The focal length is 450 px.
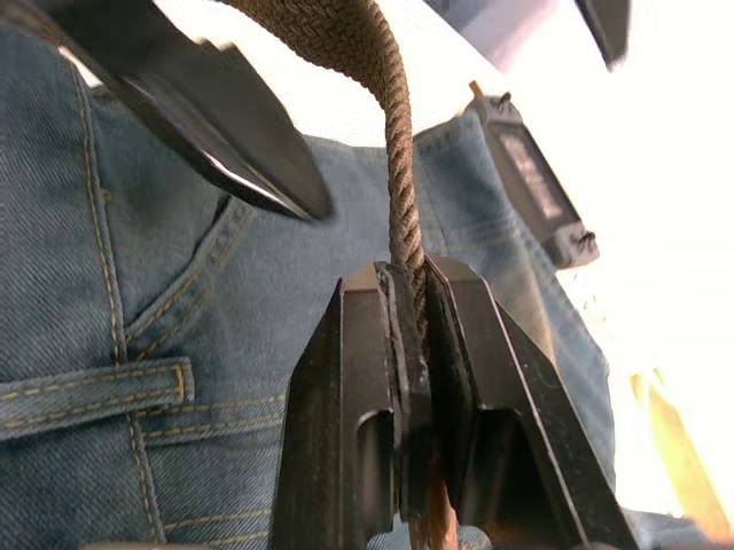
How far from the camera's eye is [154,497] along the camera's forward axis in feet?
0.400

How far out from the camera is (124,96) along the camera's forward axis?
99 mm

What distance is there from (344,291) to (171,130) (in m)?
0.059

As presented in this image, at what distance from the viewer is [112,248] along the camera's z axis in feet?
0.484

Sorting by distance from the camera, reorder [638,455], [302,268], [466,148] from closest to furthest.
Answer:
[302,268]
[466,148]
[638,455]

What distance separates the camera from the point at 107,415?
12.2cm

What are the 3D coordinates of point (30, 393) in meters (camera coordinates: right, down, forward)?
(-0.086, 0.031, 0.113)

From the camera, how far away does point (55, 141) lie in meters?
0.151

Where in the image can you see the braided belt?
[384,103]

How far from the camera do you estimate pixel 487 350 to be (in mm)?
64

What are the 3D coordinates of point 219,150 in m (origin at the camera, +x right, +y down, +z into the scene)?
(-0.034, -0.027, 0.102)

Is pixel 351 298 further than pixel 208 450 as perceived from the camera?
No

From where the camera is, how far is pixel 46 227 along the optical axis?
135mm

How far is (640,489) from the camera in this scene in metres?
0.370

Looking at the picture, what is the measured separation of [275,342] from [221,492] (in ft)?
0.194

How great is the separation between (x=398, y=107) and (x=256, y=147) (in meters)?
0.035

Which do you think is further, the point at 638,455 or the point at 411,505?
the point at 638,455

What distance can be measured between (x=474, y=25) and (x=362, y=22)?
2.491ft
